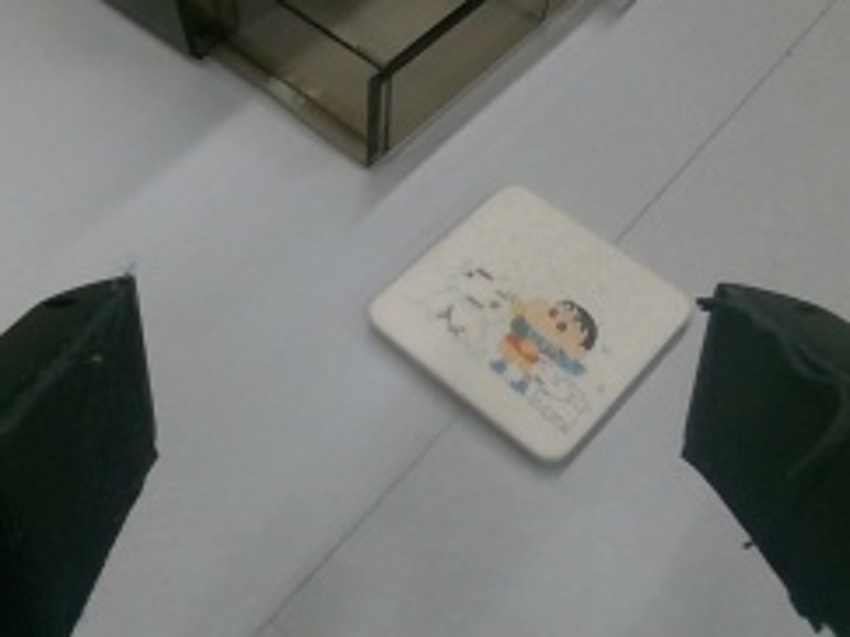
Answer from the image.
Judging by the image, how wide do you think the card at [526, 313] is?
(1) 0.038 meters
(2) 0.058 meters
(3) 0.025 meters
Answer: (2) 0.058 meters
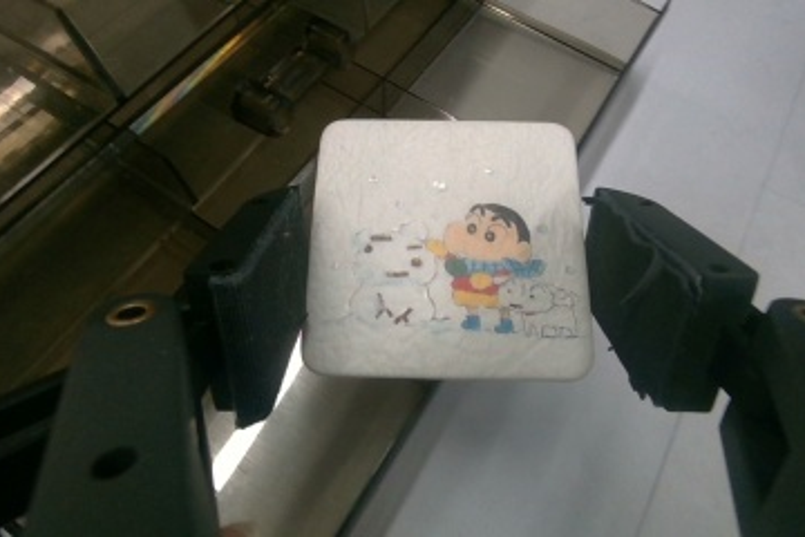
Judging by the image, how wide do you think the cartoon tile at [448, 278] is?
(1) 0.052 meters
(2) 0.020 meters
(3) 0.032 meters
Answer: (1) 0.052 meters
